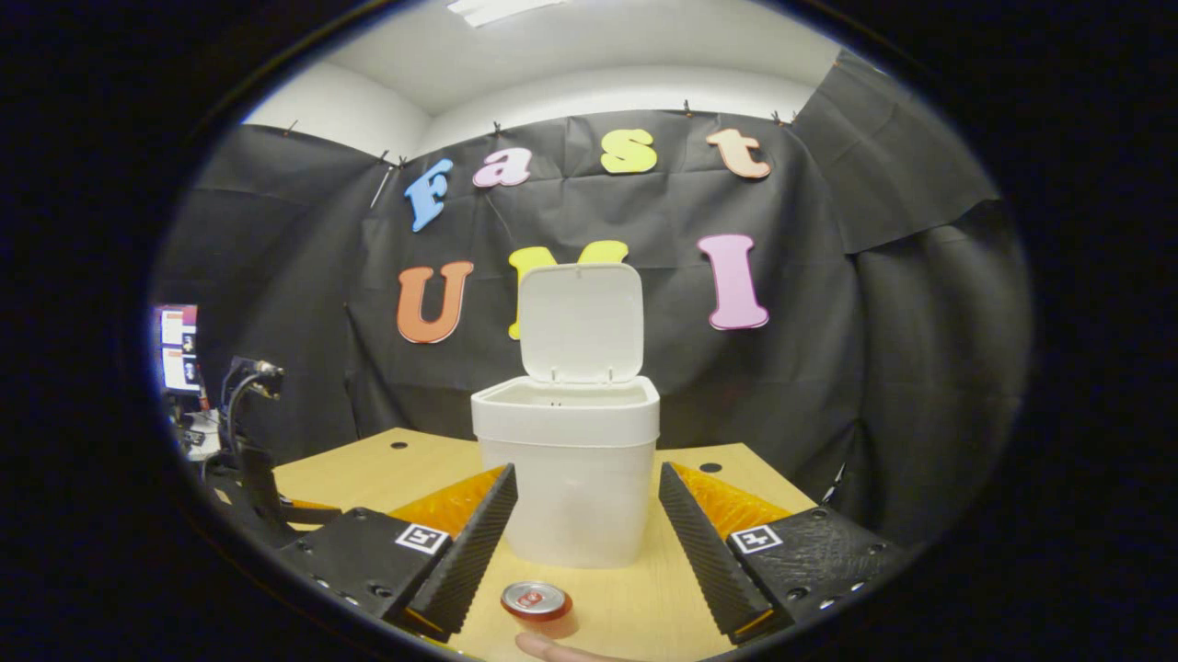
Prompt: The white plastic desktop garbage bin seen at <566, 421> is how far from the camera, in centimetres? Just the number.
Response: 26.4

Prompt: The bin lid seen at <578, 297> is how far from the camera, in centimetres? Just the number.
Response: 43.9

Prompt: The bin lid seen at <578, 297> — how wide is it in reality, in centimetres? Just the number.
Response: 19.0

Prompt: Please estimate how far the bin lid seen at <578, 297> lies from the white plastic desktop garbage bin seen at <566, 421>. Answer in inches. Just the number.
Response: 9.3

